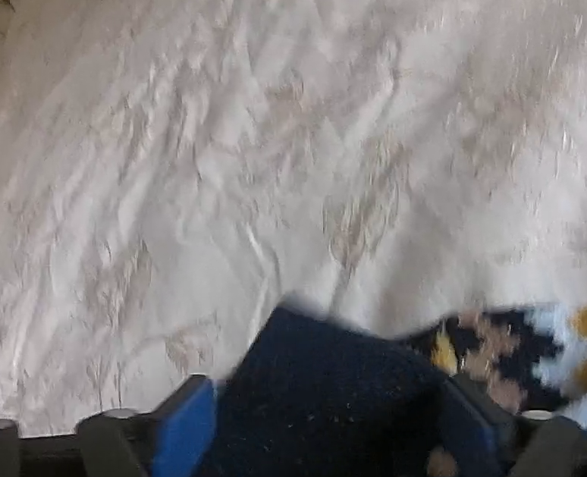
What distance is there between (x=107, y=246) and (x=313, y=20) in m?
0.22

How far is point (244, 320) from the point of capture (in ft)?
0.87

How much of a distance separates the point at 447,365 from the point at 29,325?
41.1cm

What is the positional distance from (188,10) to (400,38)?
0.32 meters

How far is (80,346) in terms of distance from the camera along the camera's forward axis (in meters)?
0.37

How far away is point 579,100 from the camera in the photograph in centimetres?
18.0

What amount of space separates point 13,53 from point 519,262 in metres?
1.24

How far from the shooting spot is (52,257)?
0.48 metres

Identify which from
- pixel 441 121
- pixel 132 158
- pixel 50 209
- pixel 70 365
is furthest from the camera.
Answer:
pixel 50 209

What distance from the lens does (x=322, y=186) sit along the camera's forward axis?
25.9 centimetres

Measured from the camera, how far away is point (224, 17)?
438mm

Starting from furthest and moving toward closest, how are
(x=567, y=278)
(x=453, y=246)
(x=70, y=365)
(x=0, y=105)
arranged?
(x=0, y=105) → (x=70, y=365) → (x=453, y=246) → (x=567, y=278)

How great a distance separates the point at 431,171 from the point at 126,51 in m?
0.49

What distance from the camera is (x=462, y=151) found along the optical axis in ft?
0.69

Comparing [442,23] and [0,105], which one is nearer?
[442,23]

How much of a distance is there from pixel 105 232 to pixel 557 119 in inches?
13.40

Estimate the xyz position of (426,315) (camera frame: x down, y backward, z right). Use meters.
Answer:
(0.027, -0.193, 0.047)

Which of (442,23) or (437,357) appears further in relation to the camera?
(442,23)

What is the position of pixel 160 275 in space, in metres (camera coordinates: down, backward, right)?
(0.022, -0.330, -0.079)

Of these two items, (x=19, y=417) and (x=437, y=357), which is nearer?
(x=437, y=357)

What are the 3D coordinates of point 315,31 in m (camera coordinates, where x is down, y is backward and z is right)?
(-0.124, -0.323, 0.012)

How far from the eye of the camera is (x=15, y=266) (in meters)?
0.56

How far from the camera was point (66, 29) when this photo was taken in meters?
0.92
